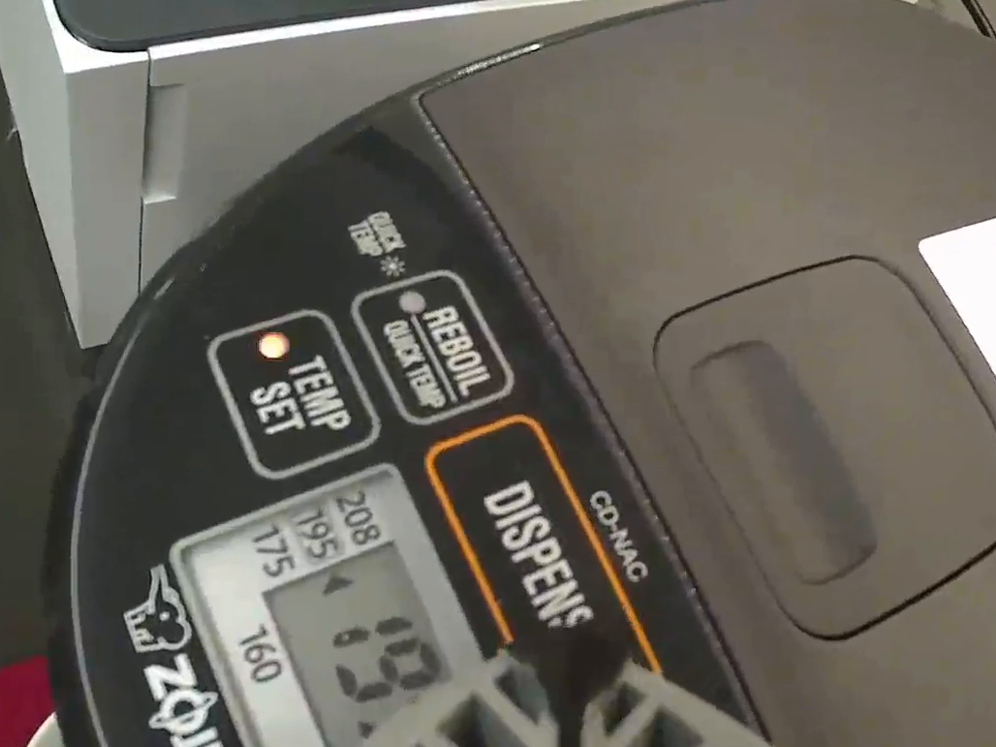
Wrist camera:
the button at (x=288, y=381) width (cm) = 1.8
the button at (x=288, y=381) camera depth (cm) = 13.2
